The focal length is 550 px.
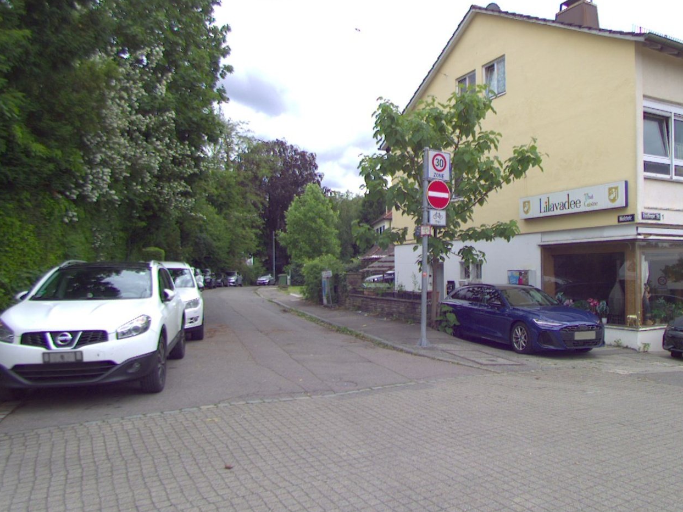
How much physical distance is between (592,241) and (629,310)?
1.93 m

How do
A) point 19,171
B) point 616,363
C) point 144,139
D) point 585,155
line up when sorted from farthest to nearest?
point 144,139 > point 585,155 > point 616,363 > point 19,171

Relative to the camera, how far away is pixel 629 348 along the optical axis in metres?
12.2

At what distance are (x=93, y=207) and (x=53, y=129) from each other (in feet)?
8.81

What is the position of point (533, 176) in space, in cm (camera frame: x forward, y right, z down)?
(1538, 556, -220)

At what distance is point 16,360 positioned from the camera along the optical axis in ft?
19.6

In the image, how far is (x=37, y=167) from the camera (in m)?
9.58

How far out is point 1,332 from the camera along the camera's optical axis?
624cm

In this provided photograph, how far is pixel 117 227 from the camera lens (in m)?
14.1

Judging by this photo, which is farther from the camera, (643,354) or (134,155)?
(134,155)

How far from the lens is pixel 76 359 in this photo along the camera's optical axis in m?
6.05

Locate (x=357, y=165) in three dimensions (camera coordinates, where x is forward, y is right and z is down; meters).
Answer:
(14.81, 0.46, -2.34)

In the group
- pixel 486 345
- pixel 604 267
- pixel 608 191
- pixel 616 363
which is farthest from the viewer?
pixel 604 267

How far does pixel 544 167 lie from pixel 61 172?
38.5ft

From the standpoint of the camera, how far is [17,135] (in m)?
8.81

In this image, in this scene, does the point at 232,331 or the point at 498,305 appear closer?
the point at 498,305

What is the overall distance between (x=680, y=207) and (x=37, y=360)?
13.7 meters

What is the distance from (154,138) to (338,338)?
6.34 meters

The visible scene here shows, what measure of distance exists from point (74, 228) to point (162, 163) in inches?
144

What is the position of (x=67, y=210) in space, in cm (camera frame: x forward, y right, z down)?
(1099, -523, -84)

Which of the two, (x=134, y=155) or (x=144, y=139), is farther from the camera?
(x=144, y=139)

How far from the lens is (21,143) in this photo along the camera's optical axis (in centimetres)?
905

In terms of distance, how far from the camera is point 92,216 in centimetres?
1252
